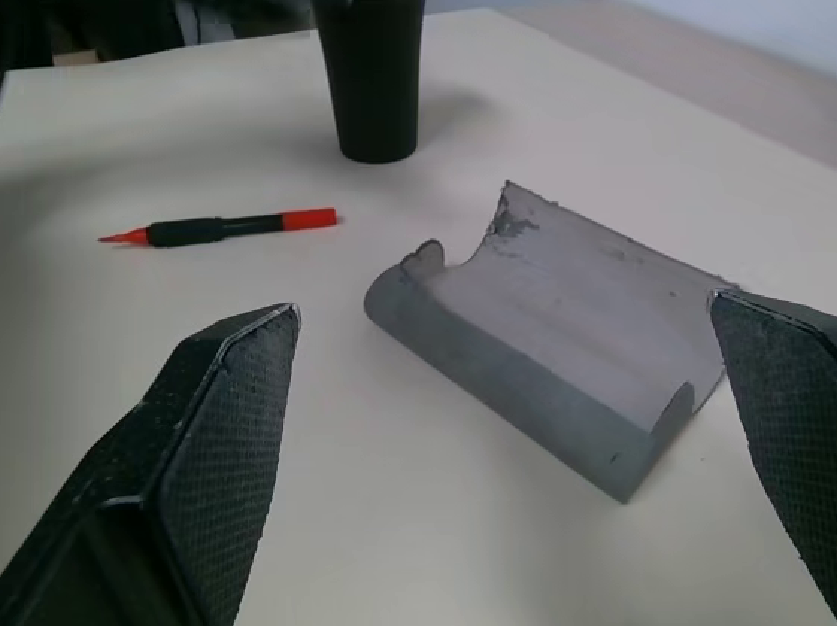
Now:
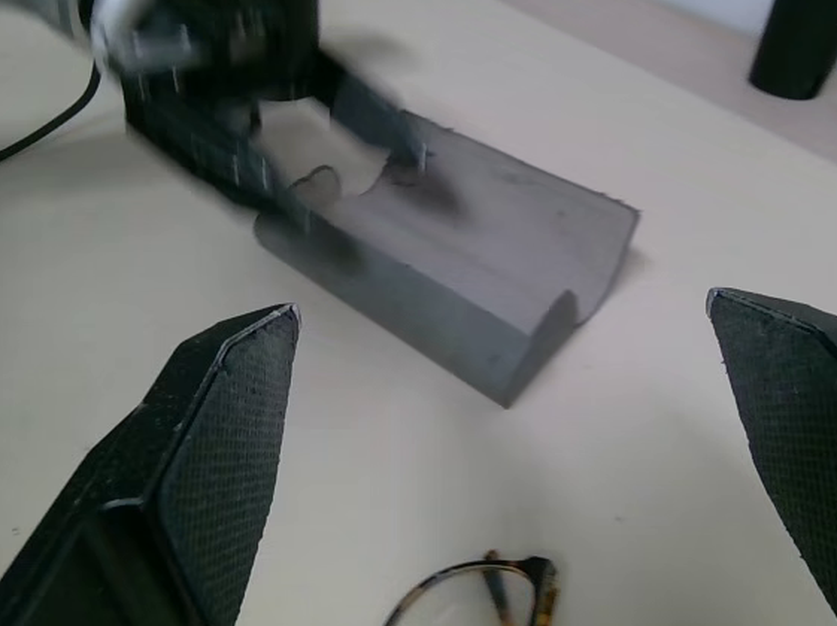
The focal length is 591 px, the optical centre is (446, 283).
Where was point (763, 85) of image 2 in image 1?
out of view
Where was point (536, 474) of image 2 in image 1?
[657, 582]
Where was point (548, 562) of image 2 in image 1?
out of view
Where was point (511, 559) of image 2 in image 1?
out of view
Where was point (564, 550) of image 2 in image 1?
out of view
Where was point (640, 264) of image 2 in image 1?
hidden
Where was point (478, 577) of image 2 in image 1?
out of view
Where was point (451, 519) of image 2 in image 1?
out of view
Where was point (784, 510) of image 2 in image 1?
on the gripper
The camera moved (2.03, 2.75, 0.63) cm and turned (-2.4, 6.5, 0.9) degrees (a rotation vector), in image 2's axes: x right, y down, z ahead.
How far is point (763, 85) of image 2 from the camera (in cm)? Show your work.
Same point in image 1: out of view, so can't triangulate
Depth by eye ≈ 51.2 cm
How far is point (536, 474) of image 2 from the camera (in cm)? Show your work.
Same point in image 1: (657, 582)
Lens distortion: small
Without the rotation = (657, 582) rotated by (2.4, -6.5, -0.9) degrees = (585, 540)
Shift in y = 540 - 474 = 66 px
Pixels from centre = 540 - 283 = 257 px
Depth = (focal length · move down - pixels from centre · move ahead) / shift = (591 · 2.75 - 257 · 0.63) / 66 = (1625.25 - 161.91) / 66 = 1463.34 / 66 = 22.2 cm
